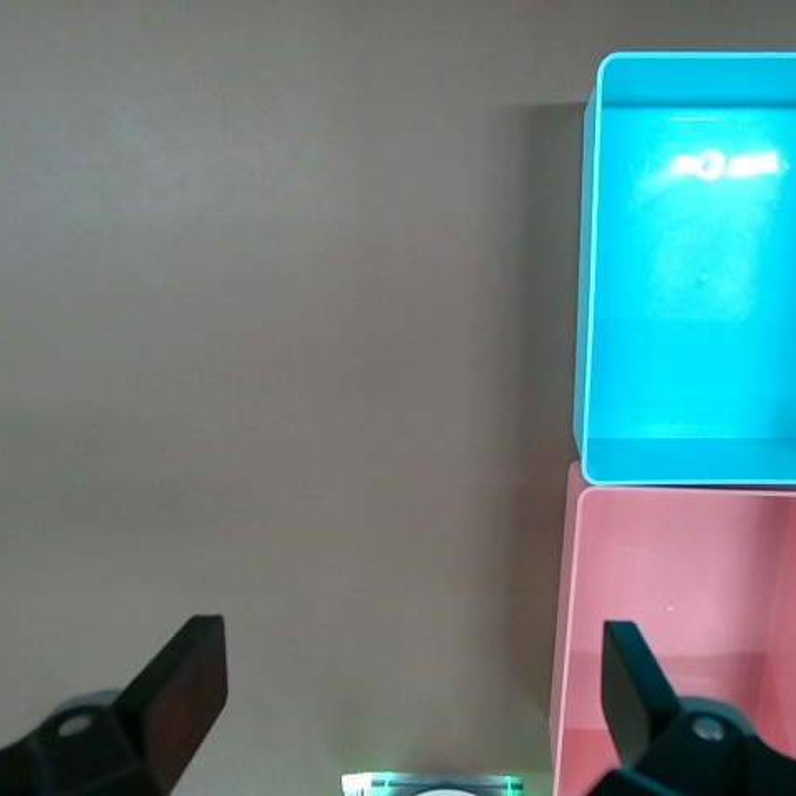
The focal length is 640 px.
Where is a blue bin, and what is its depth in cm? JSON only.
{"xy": [753, 178], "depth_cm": 56.2}
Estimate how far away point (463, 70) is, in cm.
54.2
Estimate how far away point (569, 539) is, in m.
0.592
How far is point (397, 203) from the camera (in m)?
0.566
